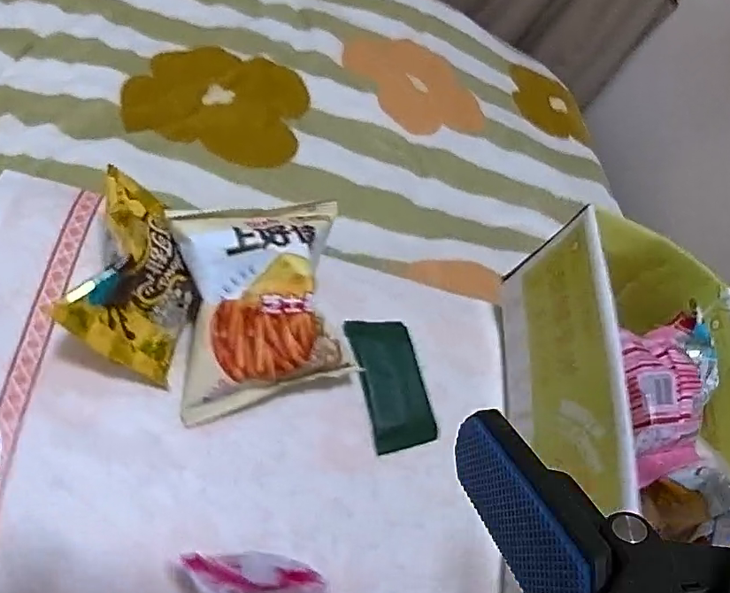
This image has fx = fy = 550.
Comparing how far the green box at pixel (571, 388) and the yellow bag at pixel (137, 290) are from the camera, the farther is the green box.
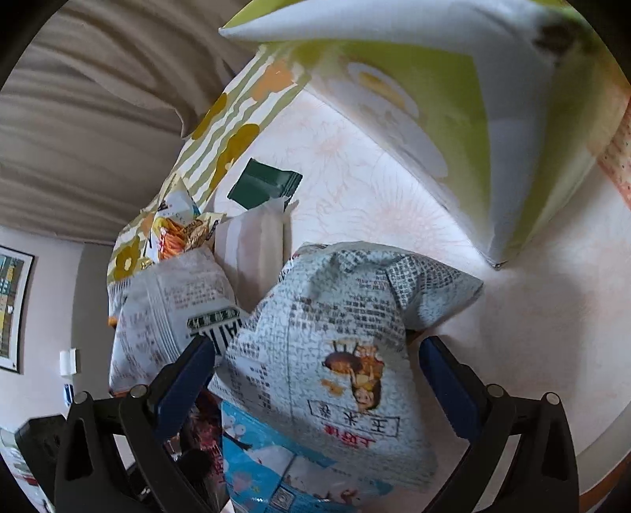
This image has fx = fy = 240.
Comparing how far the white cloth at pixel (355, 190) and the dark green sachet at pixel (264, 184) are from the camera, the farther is the dark green sachet.
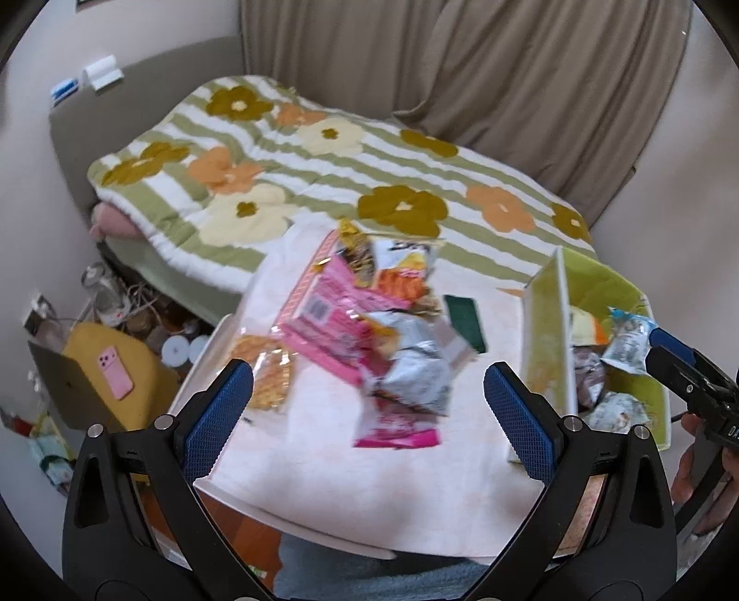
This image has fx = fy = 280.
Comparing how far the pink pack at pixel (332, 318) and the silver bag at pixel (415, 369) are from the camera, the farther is the pink pack.
